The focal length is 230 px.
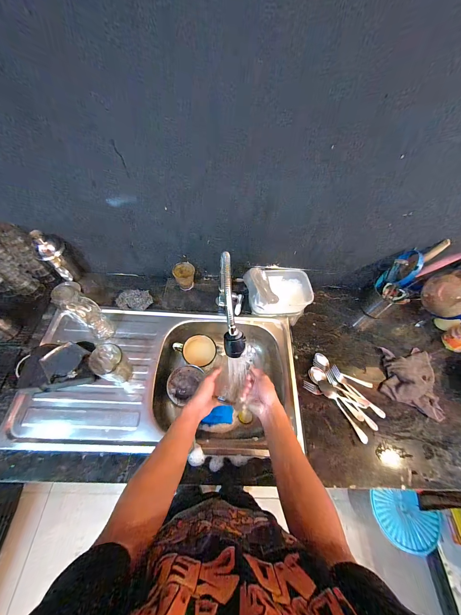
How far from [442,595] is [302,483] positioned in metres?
1.372

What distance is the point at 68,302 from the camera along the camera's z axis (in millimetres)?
652

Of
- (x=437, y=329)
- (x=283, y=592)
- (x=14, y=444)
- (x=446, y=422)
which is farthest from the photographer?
(x=437, y=329)

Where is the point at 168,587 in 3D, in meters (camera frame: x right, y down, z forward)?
(-0.061, 0.274, 0.222)

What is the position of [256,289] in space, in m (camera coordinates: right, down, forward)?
(0.078, -0.054, 0.669)

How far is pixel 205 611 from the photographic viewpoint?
21.2 centimetres

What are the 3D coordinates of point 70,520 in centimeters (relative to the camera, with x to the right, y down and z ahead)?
(-79.7, 106.3, 113.1)

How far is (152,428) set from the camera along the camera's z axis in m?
0.597

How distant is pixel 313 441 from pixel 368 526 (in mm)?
1143

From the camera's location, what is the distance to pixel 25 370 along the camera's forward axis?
60.9 cm

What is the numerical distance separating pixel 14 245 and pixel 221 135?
69.2cm

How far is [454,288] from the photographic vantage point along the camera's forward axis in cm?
56.4

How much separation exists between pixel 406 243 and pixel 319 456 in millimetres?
663

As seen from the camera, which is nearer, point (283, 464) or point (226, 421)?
point (283, 464)

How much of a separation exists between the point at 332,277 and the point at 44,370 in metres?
0.918

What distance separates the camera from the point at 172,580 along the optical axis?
0.762 feet

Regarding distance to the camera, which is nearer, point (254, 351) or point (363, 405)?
point (363, 405)

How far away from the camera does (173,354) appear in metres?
0.757

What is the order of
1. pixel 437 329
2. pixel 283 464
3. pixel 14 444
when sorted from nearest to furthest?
pixel 283 464 < pixel 14 444 < pixel 437 329

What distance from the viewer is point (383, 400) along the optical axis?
2.139 ft

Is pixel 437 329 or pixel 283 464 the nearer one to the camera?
pixel 283 464

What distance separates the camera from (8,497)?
3.364ft

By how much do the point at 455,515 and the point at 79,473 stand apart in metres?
1.421
